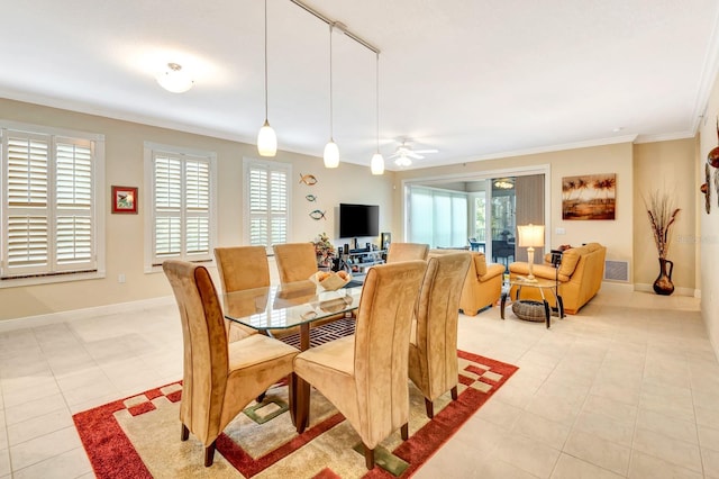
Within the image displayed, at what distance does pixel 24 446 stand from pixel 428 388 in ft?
7.66

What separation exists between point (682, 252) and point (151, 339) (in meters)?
7.77

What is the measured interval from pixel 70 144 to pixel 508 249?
25.4 ft

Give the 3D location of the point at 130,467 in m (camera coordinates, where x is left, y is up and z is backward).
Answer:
(1.16, -1.15, -1.76)

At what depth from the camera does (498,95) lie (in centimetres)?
385

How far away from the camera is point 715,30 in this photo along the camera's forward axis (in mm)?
2566

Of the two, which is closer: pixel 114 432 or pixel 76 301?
pixel 114 432

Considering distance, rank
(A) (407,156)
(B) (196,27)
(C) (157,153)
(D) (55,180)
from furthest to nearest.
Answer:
(A) (407,156)
(C) (157,153)
(D) (55,180)
(B) (196,27)

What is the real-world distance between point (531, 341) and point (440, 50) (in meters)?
2.93

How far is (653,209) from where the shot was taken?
581 centimetres

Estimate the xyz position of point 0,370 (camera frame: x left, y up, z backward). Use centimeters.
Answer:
(302, -110, -292)

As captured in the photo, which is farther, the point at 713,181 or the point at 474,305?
the point at 474,305

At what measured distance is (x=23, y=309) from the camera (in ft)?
13.1

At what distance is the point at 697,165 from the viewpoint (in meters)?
5.39

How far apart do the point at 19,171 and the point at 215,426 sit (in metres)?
4.15

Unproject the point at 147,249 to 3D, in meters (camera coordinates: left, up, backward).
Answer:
(2.97, -0.13, -4.86)

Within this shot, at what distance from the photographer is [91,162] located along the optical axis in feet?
14.4

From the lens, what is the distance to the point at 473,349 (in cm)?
339

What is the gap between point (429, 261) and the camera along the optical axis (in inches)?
84.3

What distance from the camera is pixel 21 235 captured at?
12.9ft

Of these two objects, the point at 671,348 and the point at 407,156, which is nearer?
the point at 671,348

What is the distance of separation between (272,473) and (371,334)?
863 mm

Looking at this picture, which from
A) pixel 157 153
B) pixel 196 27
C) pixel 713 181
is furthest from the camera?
pixel 157 153
